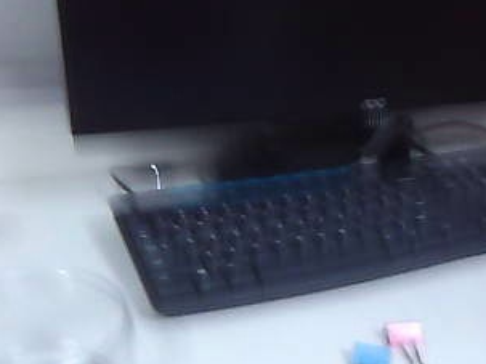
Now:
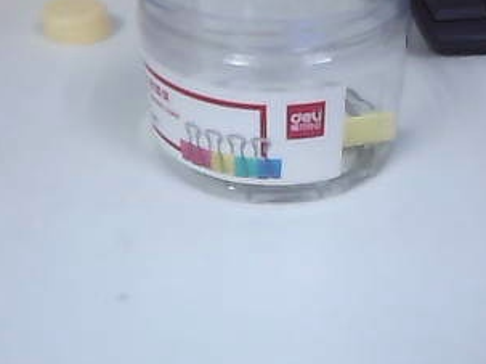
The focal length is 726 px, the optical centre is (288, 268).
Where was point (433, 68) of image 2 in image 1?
[161, 327]
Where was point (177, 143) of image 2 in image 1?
out of view
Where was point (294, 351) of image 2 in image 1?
out of view
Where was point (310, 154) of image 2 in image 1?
out of view
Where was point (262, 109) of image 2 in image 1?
out of view
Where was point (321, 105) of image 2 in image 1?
out of view
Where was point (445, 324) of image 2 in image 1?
out of view
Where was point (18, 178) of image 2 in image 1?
out of view
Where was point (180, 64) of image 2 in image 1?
out of view
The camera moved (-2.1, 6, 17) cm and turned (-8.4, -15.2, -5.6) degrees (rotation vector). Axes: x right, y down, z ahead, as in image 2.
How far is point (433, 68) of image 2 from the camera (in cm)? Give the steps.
Match in image 1: (161, 327)
Lens distortion: small
Without the rotation = (161, 327) rotated by (8.4, 15.2, 5.6) degrees = (355, 217)
Disparity in y = 217 - 68 = 149 px
Pixels from centre = 217 - 268 = -51 px
Depth = (focal length * move down - pixels from centre * move ahead) / disparity = (726 * 6 - (-51) * 17) / 149 = (4356 - (-867)) / 149 = 5223 / 149 = 35.1 cm
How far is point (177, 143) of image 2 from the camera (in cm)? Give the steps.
Match in image 1: out of view, so can't triangulate
Depth: about 26.5 cm
